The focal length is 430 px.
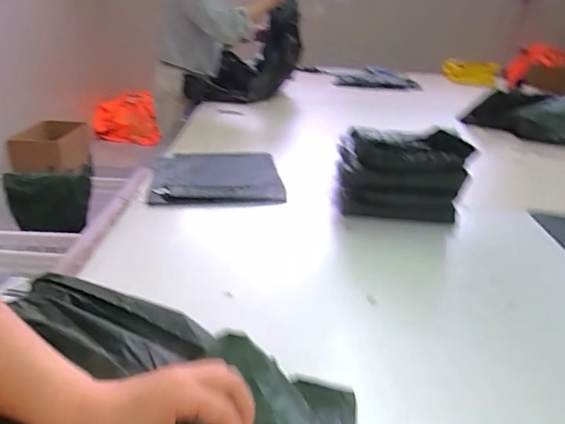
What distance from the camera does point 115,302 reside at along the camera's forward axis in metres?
0.571

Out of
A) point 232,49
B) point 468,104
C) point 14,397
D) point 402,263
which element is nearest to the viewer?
point 14,397

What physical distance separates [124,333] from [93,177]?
1.630 metres

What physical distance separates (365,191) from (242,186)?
0.942 ft

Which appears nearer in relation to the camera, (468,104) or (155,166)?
(155,166)

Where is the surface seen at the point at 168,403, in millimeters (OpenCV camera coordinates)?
(-79, 134, 300)

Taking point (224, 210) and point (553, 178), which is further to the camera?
point (553, 178)

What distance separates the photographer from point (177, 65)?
1799 millimetres

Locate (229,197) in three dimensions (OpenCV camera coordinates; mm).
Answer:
(-118, -33, 955)

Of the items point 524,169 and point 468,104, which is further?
point 468,104

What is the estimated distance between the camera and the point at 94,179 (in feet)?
6.507

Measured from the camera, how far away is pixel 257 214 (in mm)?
943

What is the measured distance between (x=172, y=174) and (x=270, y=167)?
0.266 meters

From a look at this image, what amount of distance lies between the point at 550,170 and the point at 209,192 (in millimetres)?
1088

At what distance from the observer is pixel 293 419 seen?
0.405m

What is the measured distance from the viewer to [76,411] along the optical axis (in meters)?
0.293

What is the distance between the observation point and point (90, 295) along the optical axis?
1.917ft

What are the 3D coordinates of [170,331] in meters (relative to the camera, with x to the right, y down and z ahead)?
(-0.140, 0.149, 0.534)

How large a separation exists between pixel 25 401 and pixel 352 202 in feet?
2.376

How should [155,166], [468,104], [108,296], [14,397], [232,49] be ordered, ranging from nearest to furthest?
[14,397]
[108,296]
[155,166]
[232,49]
[468,104]

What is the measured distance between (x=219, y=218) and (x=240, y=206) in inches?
2.08

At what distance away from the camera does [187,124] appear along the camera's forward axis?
148.6 centimetres

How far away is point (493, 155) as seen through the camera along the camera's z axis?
1.494 metres
